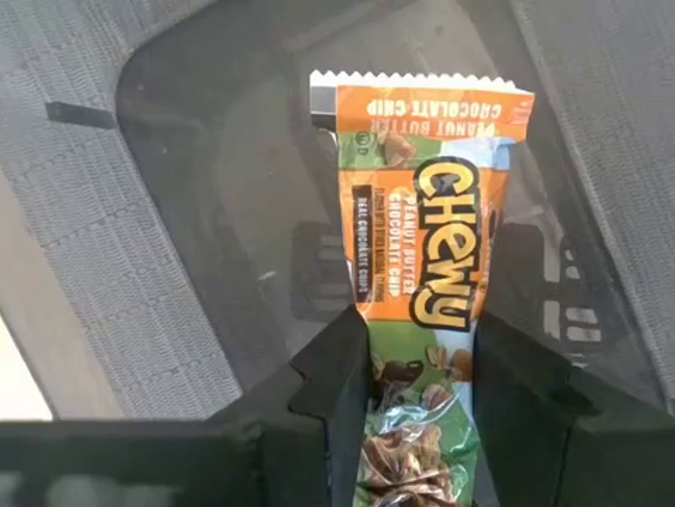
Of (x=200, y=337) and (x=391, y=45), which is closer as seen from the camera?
(x=391, y=45)

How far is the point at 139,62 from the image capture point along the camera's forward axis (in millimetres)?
146

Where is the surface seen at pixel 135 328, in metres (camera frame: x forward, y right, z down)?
(0.161, -0.068, 0.026)

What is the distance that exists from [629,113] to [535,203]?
3.4 cm

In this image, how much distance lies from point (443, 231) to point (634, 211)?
0.234ft

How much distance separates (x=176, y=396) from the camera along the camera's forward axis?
0.529ft

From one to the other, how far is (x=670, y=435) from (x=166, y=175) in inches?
5.74

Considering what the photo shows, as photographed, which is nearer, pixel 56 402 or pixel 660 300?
pixel 660 300

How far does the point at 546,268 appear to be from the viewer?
4.92 inches

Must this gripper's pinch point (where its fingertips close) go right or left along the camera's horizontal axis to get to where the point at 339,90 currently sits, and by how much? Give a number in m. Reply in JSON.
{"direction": "left", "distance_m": 0.020}

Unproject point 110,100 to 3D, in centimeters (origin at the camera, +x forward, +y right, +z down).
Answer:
(15.1, -7.1, -4.8)

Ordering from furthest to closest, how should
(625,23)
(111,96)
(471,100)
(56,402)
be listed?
1. (56,402)
2. (111,96)
3. (625,23)
4. (471,100)

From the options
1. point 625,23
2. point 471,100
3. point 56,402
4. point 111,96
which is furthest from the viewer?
point 56,402

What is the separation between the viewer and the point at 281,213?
142 mm

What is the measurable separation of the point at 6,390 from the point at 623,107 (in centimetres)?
22.7

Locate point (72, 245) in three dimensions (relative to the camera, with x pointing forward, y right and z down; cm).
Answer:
(16.2, -8.9, -0.3)

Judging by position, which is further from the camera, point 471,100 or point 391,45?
point 391,45

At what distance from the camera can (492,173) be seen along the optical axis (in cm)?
8.3

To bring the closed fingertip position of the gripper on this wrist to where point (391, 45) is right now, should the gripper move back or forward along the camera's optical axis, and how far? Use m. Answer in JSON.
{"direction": "forward", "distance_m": 0.019}

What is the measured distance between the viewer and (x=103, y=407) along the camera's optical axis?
0.556 feet

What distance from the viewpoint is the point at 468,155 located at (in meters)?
0.08

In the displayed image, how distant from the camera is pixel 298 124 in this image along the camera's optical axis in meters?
0.14

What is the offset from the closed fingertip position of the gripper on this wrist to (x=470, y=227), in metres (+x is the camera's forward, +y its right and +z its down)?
(-0.024, 0.004, -0.023)

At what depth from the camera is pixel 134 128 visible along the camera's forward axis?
15.0cm

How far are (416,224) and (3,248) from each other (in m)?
0.16

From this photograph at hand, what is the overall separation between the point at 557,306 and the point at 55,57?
0.571 feet

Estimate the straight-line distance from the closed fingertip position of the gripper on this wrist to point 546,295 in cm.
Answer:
4.4
